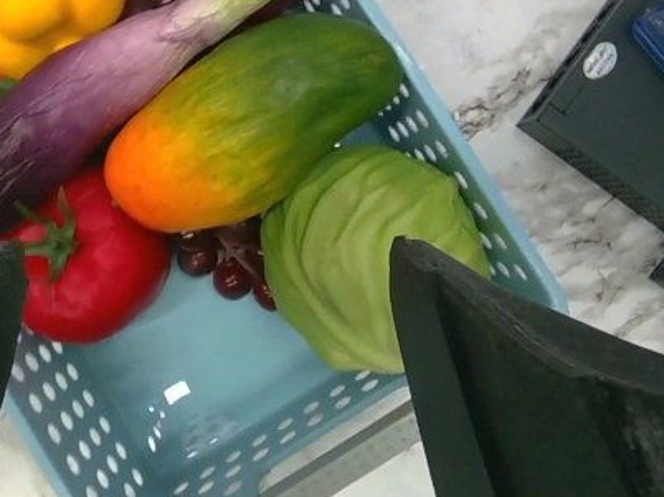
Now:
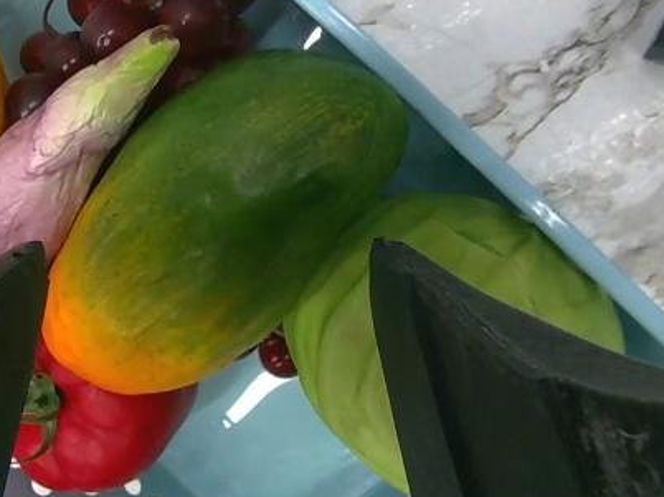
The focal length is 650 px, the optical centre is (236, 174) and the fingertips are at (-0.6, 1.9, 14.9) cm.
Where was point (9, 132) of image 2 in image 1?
[138, 15]
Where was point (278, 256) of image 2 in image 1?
[315, 125]
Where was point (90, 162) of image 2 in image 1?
[195, 47]
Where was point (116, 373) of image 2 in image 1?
[173, 192]
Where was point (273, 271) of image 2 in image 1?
[308, 136]
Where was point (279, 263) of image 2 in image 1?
[313, 132]
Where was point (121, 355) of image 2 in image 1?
[185, 175]
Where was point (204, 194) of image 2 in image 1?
[286, 70]
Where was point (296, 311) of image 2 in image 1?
[295, 192]
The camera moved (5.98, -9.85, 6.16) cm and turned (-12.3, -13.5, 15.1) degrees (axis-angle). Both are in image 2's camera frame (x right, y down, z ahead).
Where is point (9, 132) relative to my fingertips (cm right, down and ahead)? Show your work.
In image 1: (138, 15)
Lens distortion: small
Corrected for the turn = (138, 15) rotated by (12.3, 13.5, -15.1) degrees = (230, -125)
Shift in y = -125 − 132 = -257 px
Pixels from centre = -125 − 174 = -299 px
Depth = (focal length × move down − pixels from centre × move ahead) ÷ shift = (650 × (-9.85) − (-299) × 6.16) ÷ (-257) = (-6402.5 − (-1841.84)) ÷ (-257) = -4560.66 ÷ (-257) = 17.7 cm
Right of the camera = (x − centre x) × depth ÷ focal length = (9 − 236) × 17.7 ÷ 650 = -6.2 cm
Down from the camera = (y − centre y) × depth ÷ focal length = (132 − 174) × 17.7 ÷ 650 = -1.1 cm
From the fingertips = (right, down, depth) − fingertips = (-6.2, -1.1, 17.7) − (-0.6, 1.9, 14.9) = (-5.6, -3.0, 2.8) cm
If I closed now, would that point be between the fingertips? no
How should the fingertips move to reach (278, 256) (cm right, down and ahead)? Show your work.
In image 1: (315, 125)
Lens distortion: small
Corrected for the turn = (315, 125) rotated by (12.3, 13.5, -15.1) degrees = (447, -69)
Shift in y = -69 − 256 = -325 px
Pixels from centre = -69 − 174 = -243 px
Depth = (focal length × move down − pixels from centre × move ahead) ÷ shift = (650 × (-9.85) − (-243) × 6.16) ÷ (-325) = (-6402.5 − (-1496.88)) ÷ (-325) = -4905.62 ÷ (-325) = 15.1 cm
Right of the camera = (x − centre x) × depth ÷ focal length = (278 − 236) × 15.1 ÷ 650 = 1.0 cm
Down from the camera = (y − centre y) × depth ÷ focal length = (256 − 174) × 15.1 ÷ 650 = 1.9 cm
From the fingertips = (right, down, depth) − fingertips = (1.0, 1.9, 15.1) − (-0.6, 1.9, 14.9) = (1.6, 0.0, 0.2) cm
If I closed now, would that point be between the fingertips? yes
